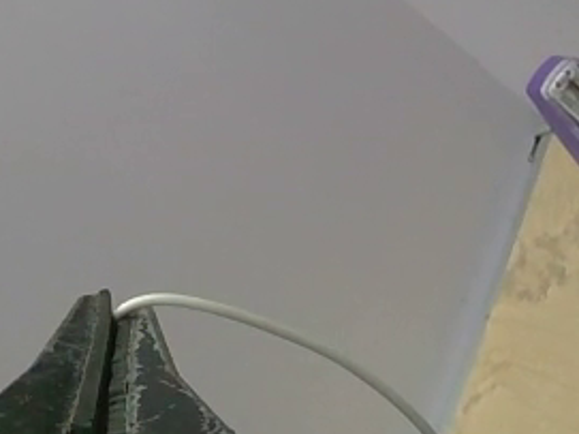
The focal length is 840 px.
- 3D distance between the surface at (473, 238) and the surface at (389, 163): 13.2 cm
- lens-to-surface at (54, 9) distance: 75.1 cm
- foreground pick, the surface at (22, 319) vs the surface at (389, 163): the surface at (22, 319)
- viewer distance to the surface at (261, 103): 85.7 cm
